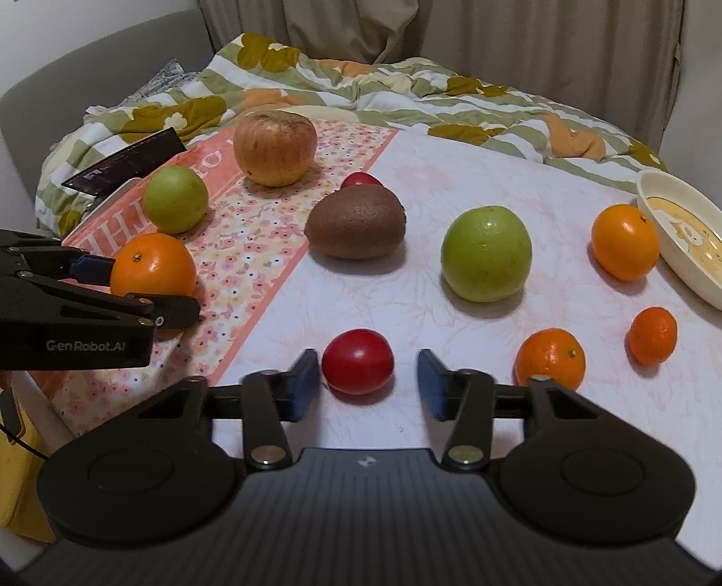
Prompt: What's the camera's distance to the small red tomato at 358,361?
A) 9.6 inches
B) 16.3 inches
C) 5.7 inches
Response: C

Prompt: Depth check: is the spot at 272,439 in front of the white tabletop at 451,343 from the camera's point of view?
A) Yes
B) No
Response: A

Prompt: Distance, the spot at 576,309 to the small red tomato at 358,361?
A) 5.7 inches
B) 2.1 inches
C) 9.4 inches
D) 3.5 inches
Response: A

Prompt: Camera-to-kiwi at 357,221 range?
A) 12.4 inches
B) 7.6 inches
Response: B

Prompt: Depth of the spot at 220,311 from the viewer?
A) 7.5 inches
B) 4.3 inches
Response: A

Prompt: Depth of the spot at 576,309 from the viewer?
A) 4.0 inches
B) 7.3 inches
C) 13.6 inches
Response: B

